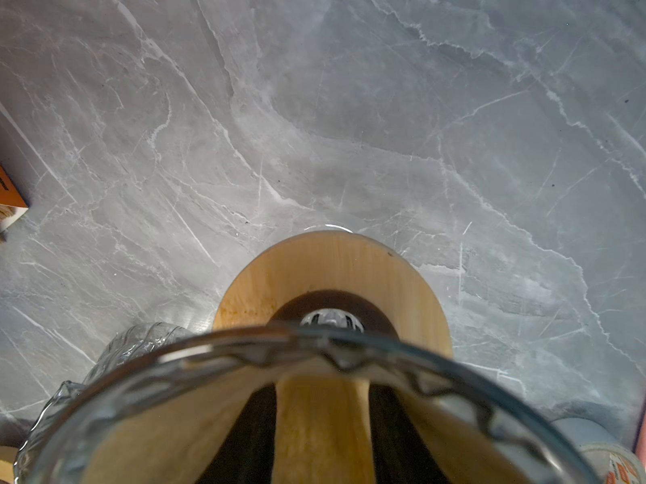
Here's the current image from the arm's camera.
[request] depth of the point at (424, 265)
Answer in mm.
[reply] It's about 228 millimeters away.
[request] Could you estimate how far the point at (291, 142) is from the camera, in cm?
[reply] I'd estimate 21.6 centimeters.
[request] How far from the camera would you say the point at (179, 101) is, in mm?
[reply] Roughly 215 millimeters from the viewpoint.
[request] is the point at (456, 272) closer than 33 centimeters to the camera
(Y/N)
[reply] Y
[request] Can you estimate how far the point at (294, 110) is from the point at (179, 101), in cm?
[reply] My estimate is 9.2 centimeters.
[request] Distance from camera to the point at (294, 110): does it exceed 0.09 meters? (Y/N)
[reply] Y
